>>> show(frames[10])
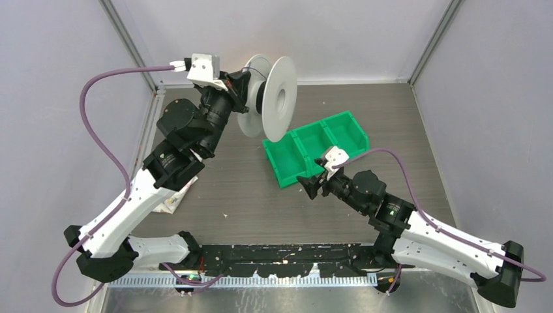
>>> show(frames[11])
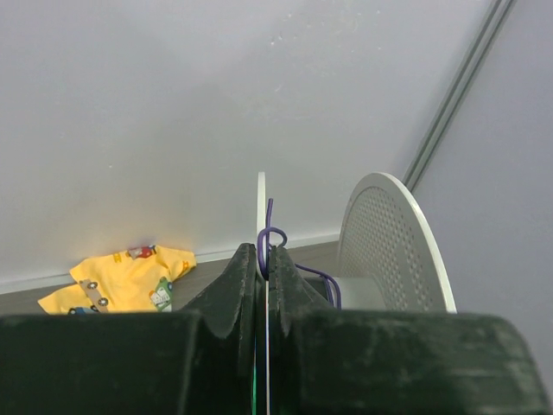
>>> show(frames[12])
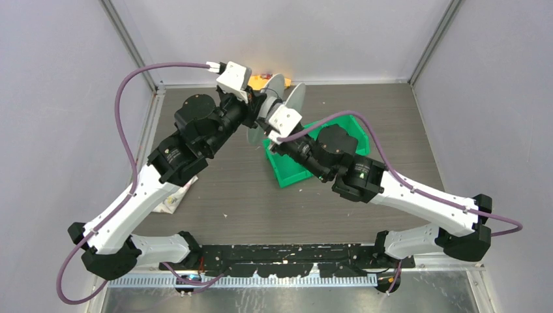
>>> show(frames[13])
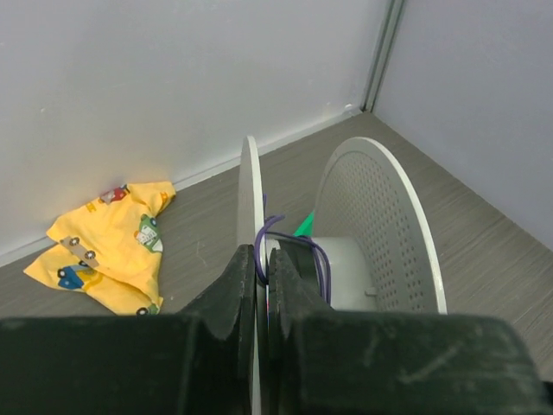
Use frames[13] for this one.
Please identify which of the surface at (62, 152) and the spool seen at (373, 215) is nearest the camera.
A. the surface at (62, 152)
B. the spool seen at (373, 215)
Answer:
B.
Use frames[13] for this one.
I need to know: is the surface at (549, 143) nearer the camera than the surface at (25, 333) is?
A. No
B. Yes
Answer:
A.
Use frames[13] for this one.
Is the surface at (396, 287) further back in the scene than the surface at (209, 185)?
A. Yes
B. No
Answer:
B.
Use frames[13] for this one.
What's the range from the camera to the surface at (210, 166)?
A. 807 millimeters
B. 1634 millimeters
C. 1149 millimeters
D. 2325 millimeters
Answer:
A.
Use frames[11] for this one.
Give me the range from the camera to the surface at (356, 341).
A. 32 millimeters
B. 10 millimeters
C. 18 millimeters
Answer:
A.
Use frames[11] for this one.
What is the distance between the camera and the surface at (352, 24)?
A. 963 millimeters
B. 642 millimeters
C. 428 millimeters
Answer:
B.
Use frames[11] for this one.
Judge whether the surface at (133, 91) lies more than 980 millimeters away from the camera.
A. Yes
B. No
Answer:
B.
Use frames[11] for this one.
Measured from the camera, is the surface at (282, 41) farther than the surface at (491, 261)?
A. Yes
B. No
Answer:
B.
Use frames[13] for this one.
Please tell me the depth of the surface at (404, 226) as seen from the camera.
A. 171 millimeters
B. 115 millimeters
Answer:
A.
